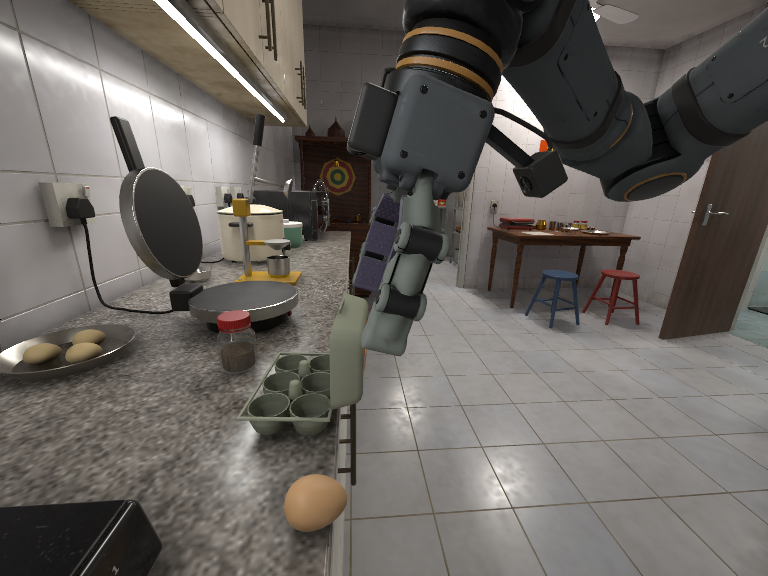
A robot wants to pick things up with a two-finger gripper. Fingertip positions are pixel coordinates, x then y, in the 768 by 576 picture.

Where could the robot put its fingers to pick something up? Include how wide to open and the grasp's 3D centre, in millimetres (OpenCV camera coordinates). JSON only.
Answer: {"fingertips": [[289, 484], [346, 547]], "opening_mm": 82, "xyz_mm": [-60, 198, 283]}

